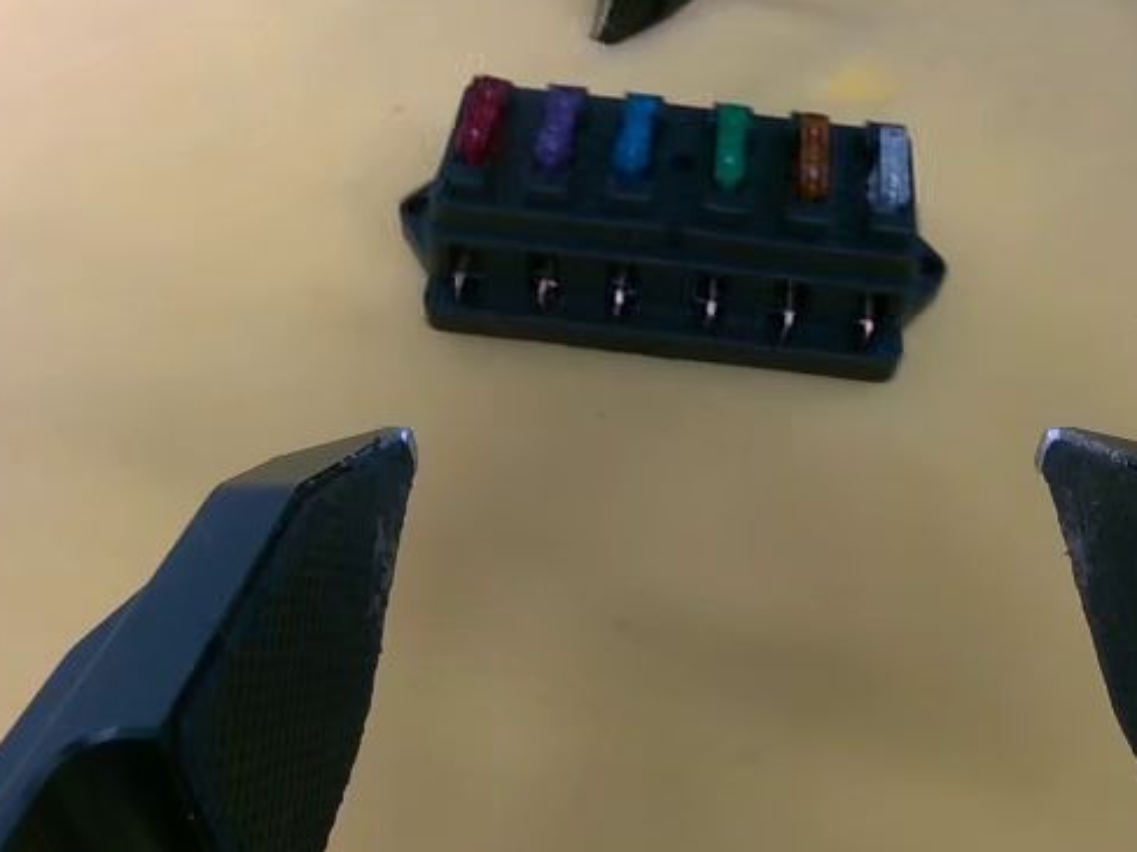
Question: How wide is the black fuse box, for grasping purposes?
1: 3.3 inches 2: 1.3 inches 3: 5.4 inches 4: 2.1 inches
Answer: 4

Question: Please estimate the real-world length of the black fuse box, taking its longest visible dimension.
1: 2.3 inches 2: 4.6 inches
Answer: 2

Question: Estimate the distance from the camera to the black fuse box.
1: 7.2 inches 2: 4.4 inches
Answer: 1

